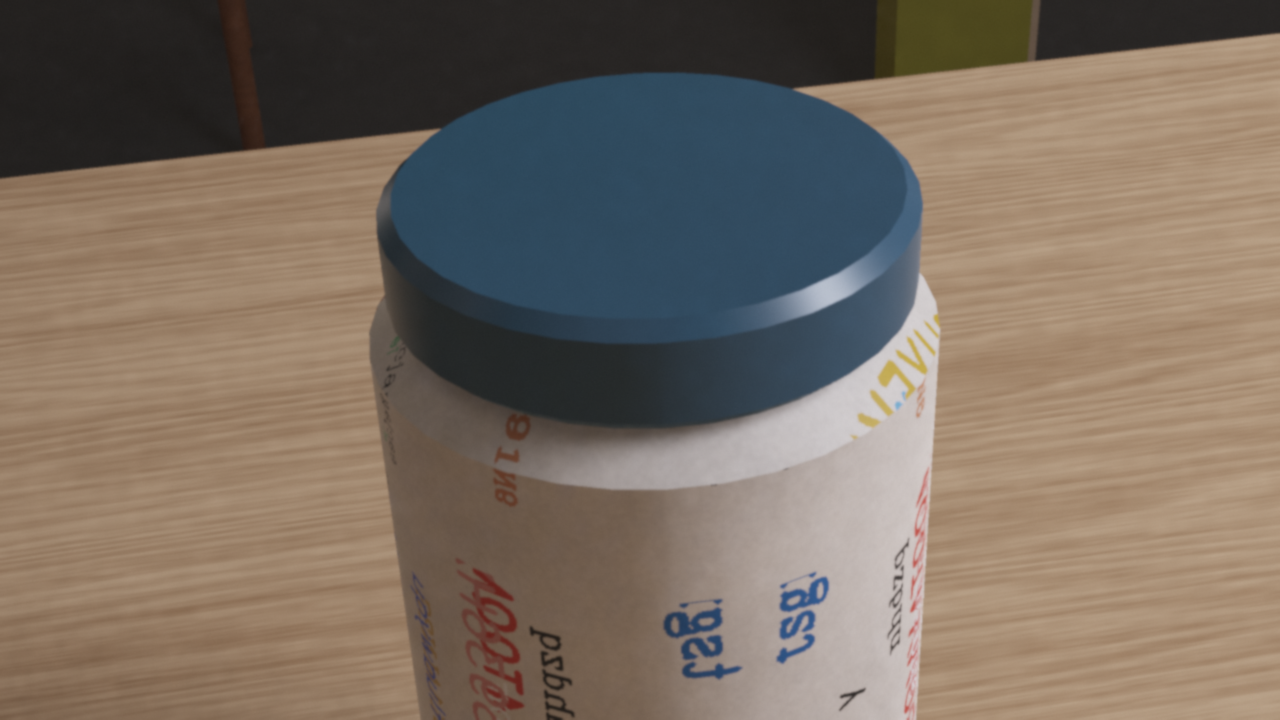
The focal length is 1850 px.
What's the depth of the jar at [658, 406] in this frame?
A: 92 mm
B: 209 mm
C: 138 mm
Answer: B
What's the depth of point [730, 614] in this frame?
A: 152 mm
B: 327 mm
C: 104 mm
D: 223 mm
Answer: D
What's the depth of point [863, 455] in this frame?
A: 221 mm
B: 605 mm
C: 1001 mm
D: 365 mm
Answer: A
What's the depth of point [699, 441] in this frame?
A: 53 mm
B: 213 mm
C: 106 mm
Answer: B
What's the depth of point [550, 380] in this frame?
A: 209 mm
B: 130 mm
Answer: A
What's the depth of point [263, 113] in this frame?
A: 4612 mm
B: 8652 mm
C: 2458 mm
Answer: C
